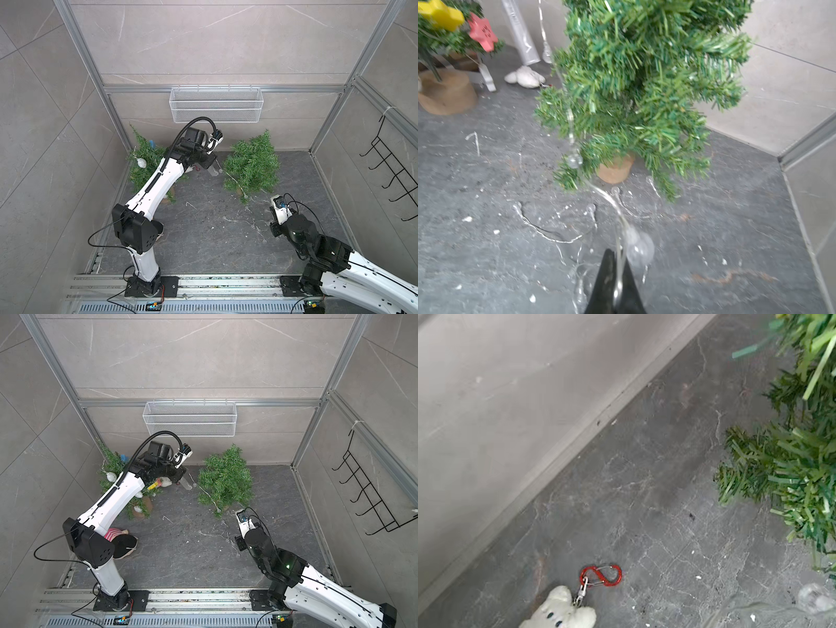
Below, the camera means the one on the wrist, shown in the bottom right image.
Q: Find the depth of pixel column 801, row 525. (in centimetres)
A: 16.4
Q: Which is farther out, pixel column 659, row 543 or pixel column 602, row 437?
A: pixel column 602, row 437
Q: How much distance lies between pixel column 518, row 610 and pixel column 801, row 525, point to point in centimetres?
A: 37.4
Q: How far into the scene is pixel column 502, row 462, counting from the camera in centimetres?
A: 47.6
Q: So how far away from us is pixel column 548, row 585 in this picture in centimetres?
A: 43.8
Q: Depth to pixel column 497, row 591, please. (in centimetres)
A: 46.3
